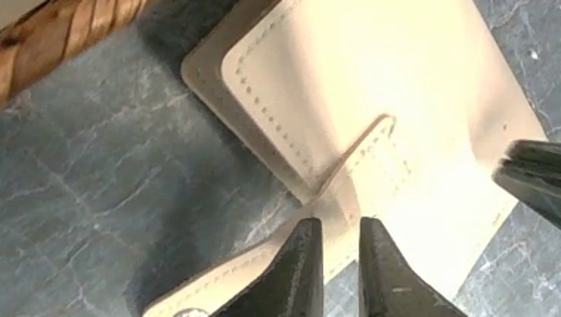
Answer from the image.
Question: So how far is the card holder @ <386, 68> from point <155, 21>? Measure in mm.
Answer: 58 mm

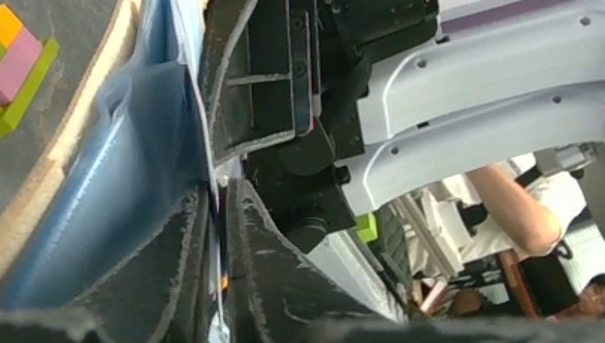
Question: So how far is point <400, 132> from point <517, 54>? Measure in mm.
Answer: 95 mm

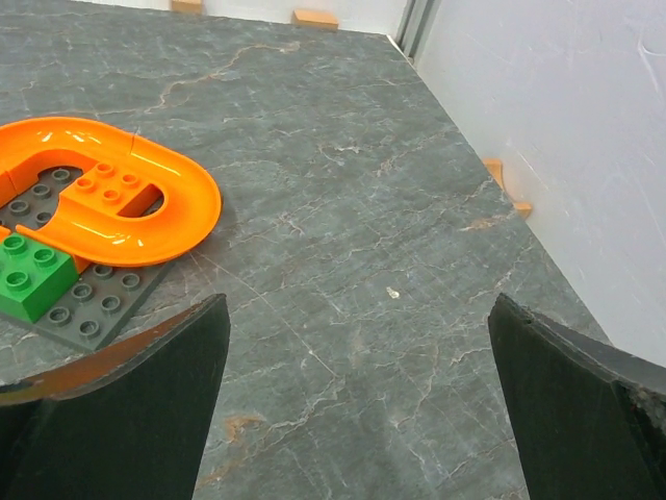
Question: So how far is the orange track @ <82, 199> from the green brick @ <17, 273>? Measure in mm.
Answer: 53 mm

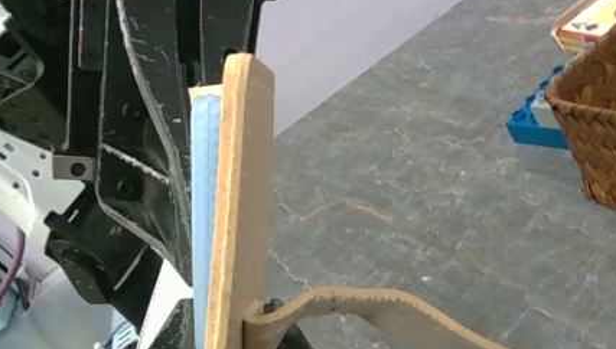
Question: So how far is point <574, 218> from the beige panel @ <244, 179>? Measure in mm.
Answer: 347 mm

